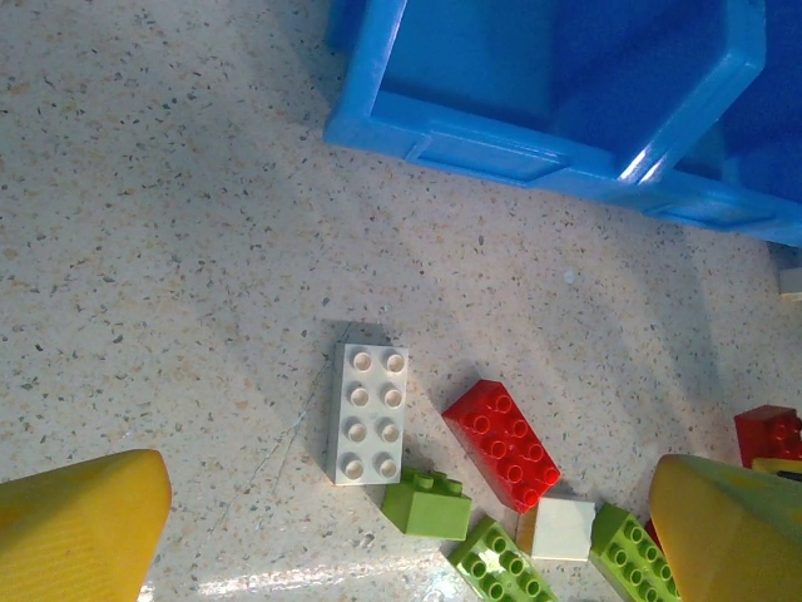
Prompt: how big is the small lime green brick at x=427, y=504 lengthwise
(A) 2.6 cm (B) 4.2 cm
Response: B

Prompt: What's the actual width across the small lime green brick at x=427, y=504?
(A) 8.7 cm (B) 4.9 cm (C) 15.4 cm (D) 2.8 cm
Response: D

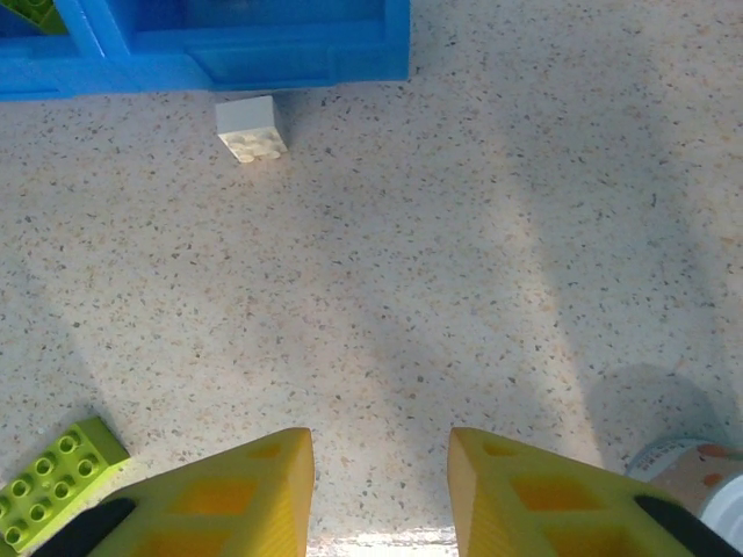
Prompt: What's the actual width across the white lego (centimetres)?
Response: 3.3 cm

